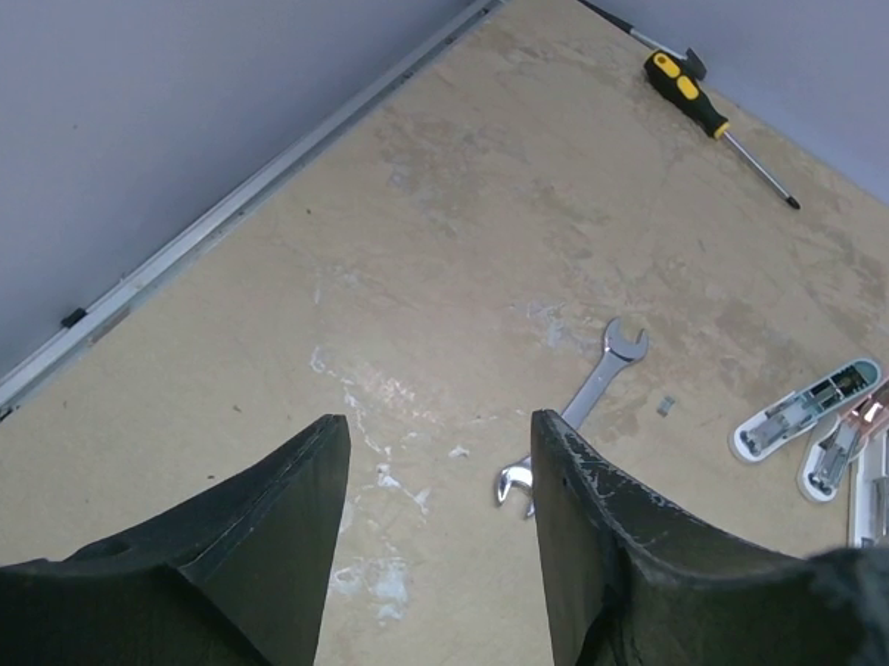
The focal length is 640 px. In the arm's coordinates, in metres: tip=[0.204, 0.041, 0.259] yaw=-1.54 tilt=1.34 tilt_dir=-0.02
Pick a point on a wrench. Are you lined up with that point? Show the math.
Wrench: pixel (622, 352)
Going straight down, the gripper lands at: (356, 566)
Gap right in the picture ≈ 0.178 m
Gap up in the picture ≈ 0.152 m
Picture right, in the arm's axes = (cos(yaw), sin(yaw)) = (cos(-1.54), sin(-1.54)) = (0.031, -1.000)
Picture up, in the arm's axes = (-sin(yaw), cos(yaw)) = (1.000, 0.031)
Move = gap right · picture right + gap up · picture up = 0.178 · (0.031, -1.000) + 0.152 · (1.000, 0.031) = (0.158, -0.173) m
Target = tip + move = (0.204, 0.041) + (0.158, -0.173) = (0.362, -0.132) m
Distance to move = √(0.158² + (-0.173)²) = 0.234 m
Lined up (within 0.02 m)? 0.234 ≥ 0.02, so no
